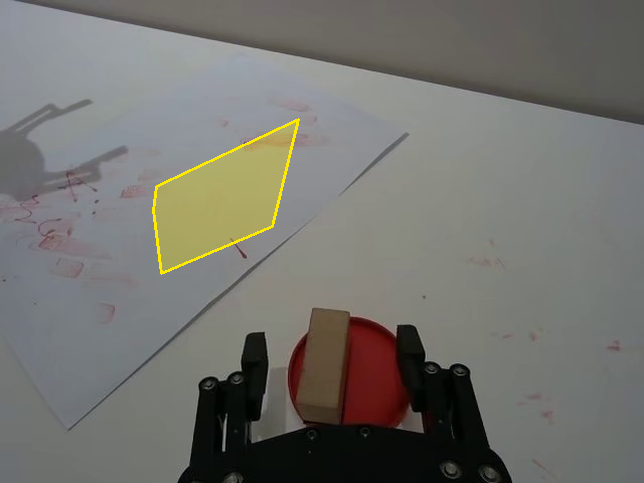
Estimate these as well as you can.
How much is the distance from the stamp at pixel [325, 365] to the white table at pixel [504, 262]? 14.4 centimeters
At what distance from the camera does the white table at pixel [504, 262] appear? 25.3 centimeters
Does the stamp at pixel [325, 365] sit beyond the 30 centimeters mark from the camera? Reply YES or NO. NO
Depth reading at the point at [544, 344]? 21.9 centimeters
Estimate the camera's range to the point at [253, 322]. 23.0 centimeters
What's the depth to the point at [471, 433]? 12.5 centimeters
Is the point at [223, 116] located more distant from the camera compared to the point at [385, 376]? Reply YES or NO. YES
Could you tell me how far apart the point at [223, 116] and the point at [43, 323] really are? 21.2 centimeters
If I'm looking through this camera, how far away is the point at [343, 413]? 18.2 centimeters
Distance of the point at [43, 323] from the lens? 23.2 centimeters
